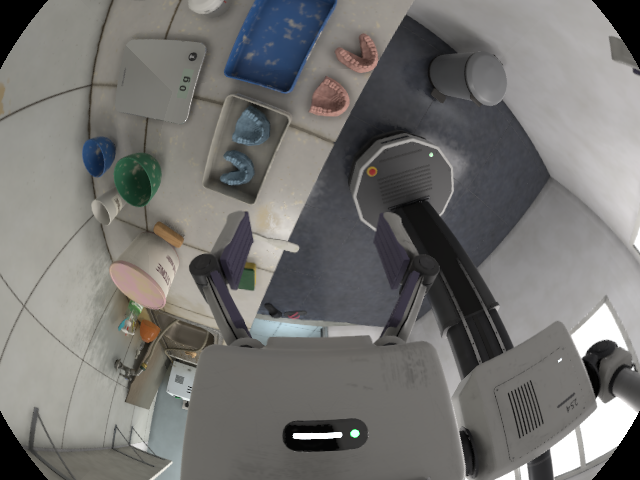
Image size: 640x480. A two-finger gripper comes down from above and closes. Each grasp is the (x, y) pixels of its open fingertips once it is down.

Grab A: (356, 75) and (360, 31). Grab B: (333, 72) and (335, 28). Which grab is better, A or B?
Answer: A

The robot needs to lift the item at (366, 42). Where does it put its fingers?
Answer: [[346, 72], [372, 35]]

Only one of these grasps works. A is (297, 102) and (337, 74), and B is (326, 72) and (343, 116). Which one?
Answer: B

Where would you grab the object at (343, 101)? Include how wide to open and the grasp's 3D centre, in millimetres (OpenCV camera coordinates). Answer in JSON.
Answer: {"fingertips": [[307, 96], [352, 105]], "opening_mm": 84, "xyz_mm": [19, -250, 337]}

